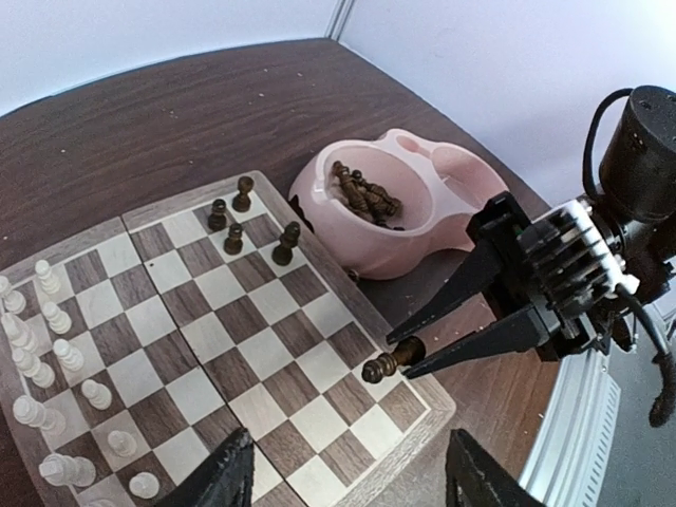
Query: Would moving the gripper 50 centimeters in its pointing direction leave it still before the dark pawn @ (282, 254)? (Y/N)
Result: N
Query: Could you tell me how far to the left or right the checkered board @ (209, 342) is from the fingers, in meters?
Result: Approximately 0.097 meters left.
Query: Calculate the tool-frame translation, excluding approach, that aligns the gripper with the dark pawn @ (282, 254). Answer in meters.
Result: Go 0.055 meters left and 0.021 meters down.
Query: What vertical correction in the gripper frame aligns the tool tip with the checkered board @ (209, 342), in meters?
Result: You'd move 0.056 meters down.
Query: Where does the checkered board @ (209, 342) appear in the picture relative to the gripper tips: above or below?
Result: In the picture, the checkered board @ (209, 342) is above the gripper tips.
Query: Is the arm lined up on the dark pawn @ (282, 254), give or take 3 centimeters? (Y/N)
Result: N
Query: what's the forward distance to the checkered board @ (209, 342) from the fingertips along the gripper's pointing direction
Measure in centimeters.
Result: Roughly 12.1 centimeters ahead of the tips.
